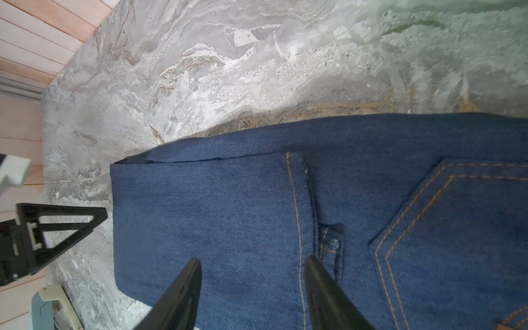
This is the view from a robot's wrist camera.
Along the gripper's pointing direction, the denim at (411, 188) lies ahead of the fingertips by 4.7cm.
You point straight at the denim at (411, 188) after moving 11.1cm to the right and 1.5cm up.
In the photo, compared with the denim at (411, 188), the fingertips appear lower.
